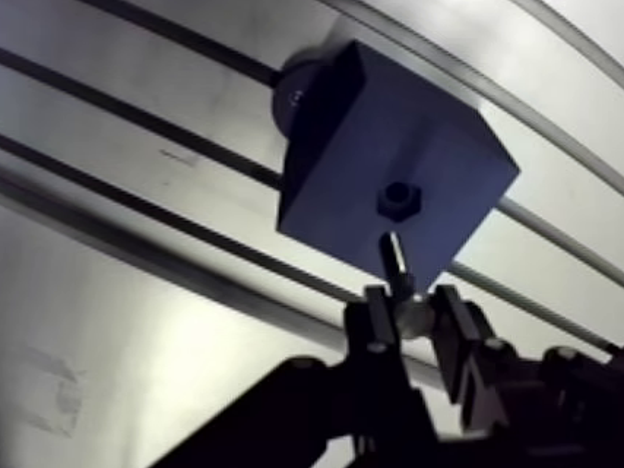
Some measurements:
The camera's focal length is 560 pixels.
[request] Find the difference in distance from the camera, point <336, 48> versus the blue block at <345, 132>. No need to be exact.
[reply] 5 centimeters.
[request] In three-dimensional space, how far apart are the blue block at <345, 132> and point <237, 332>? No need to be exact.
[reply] 17 centimeters.
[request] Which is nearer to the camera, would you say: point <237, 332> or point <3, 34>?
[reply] Point <3, 34>.
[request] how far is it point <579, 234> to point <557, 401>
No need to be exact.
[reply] 24 centimeters.
